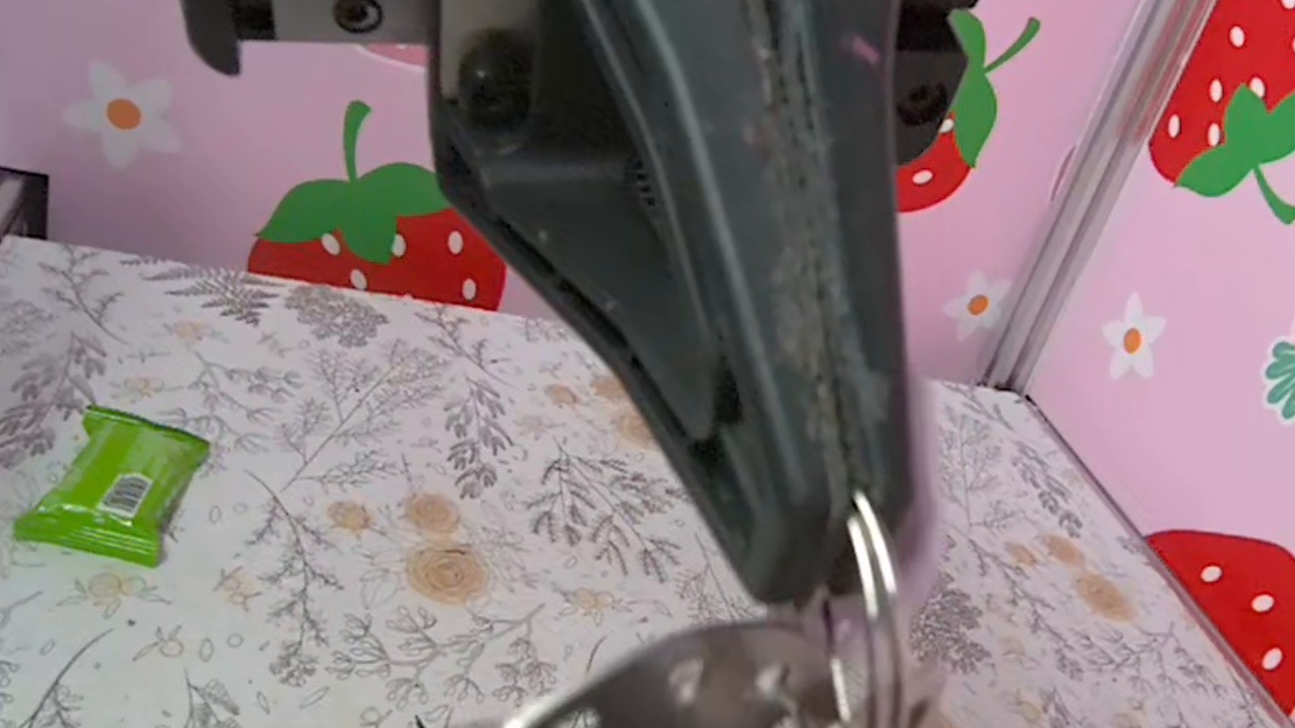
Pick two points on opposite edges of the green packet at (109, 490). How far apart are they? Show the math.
Real span ≈ 6.6 cm
Edges: (83, 550), (143, 418)
Apparent span = sqrt((143 - 83)^2 + (550 - 418)^2) = 145 px
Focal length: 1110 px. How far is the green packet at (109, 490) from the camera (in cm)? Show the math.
Distance from the camera = focal length * real span / apparent span = 1110 * 6.6 / 145 = 50.5 cm
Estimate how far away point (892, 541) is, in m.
0.079
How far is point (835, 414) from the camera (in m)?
0.079
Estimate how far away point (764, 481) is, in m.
0.081
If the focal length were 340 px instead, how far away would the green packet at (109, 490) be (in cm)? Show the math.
Distance from the camera = focal length * real span / apparent span = 340 * 6.6 / 145 = 15.5 cm
